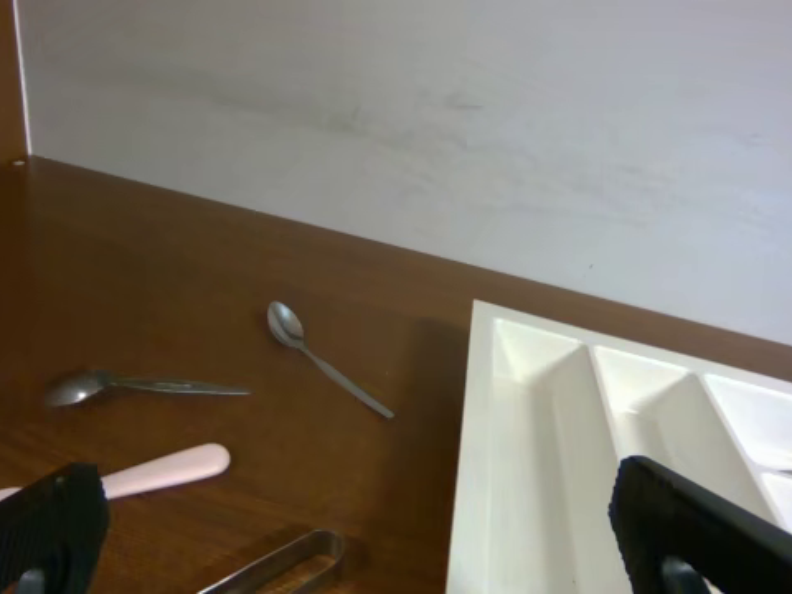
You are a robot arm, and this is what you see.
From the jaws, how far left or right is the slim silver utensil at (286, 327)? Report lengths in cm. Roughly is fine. left by 6
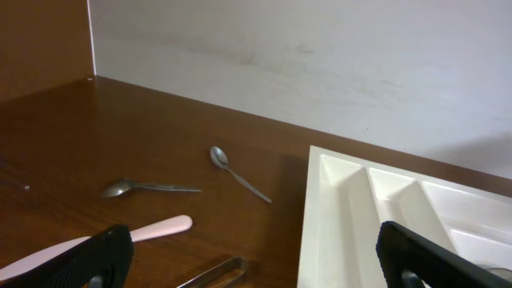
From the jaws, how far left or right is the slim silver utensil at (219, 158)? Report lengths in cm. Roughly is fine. left by 6
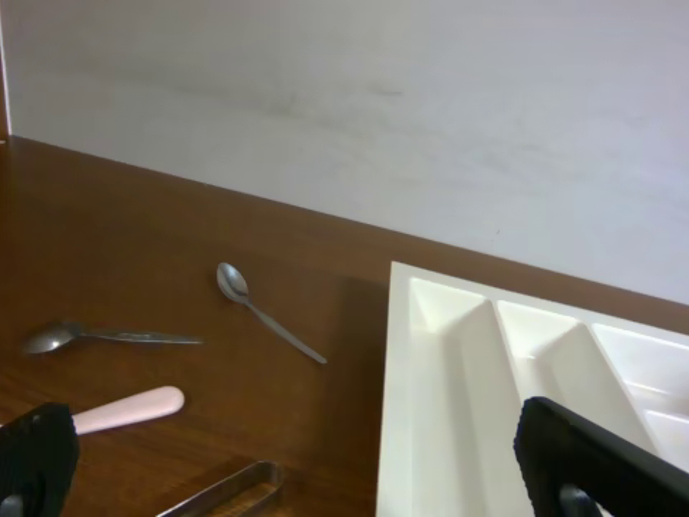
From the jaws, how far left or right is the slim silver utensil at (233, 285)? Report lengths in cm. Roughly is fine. left by 6
